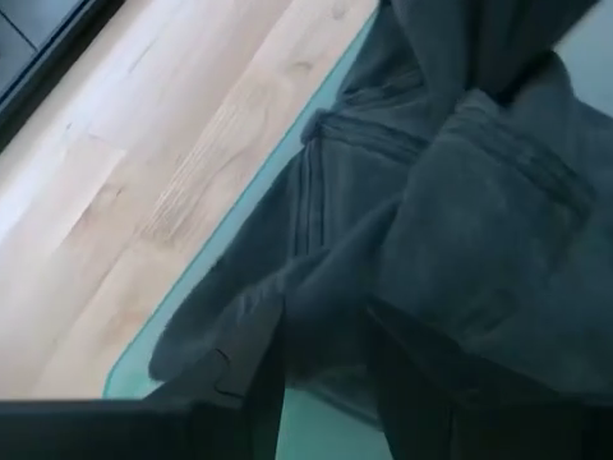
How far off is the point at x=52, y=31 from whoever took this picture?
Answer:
Depth: 0.335 metres.
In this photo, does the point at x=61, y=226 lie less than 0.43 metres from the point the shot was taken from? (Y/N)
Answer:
Y
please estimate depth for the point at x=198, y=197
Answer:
About 0.255 metres from the camera.
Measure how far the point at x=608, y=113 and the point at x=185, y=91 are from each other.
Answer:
I get 0.256 metres.
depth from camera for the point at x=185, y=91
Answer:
Around 0.296 metres.
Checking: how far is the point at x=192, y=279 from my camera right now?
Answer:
0.232 metres from the camera.
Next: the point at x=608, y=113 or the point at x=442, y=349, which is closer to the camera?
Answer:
It looks like the point at x=442, y=349 is nearer.
